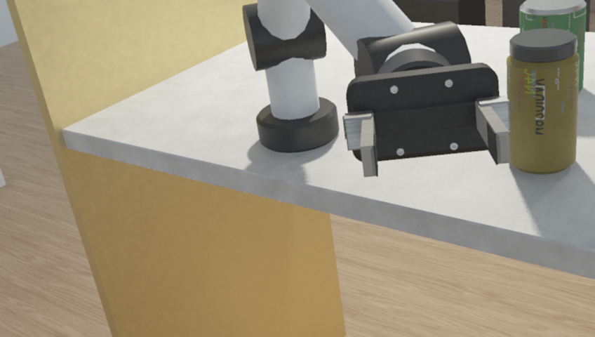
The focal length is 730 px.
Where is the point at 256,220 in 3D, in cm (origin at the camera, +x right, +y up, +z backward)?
(-7.9, -9.9, -139.6)

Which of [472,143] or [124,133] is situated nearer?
[472,143]

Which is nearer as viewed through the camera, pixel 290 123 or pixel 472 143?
pixel 472 143

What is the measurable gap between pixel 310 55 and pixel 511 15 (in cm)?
224.1

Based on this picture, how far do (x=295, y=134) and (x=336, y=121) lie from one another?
5.8 centimetres

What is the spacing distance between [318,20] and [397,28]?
0.658 feet

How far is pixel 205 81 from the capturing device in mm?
1116

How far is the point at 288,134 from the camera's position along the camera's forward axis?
0.825 m

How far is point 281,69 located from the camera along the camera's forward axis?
812mm

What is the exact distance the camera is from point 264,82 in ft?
3.527

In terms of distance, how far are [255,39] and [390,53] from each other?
0.779 ft

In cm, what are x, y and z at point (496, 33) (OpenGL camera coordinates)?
(31.0, 21.1, -113.2)

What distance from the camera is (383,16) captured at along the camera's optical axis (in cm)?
60.8

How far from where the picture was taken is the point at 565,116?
682mm

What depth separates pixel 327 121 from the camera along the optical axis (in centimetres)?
83.4

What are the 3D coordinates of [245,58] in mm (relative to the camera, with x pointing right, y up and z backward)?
(-85, 181, -1195)

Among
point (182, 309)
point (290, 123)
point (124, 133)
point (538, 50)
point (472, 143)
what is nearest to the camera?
point (472, 143)

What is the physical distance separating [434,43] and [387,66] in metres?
0.089

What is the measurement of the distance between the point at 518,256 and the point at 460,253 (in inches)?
54.17

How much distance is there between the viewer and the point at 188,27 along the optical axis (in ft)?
3.847

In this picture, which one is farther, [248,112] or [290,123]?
[248,112]

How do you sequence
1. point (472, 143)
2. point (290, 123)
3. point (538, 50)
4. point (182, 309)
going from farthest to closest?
point (182, 309)
point (290, 123)
point (538, 50)
point (472, 143)

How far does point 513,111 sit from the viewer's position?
2.292ft
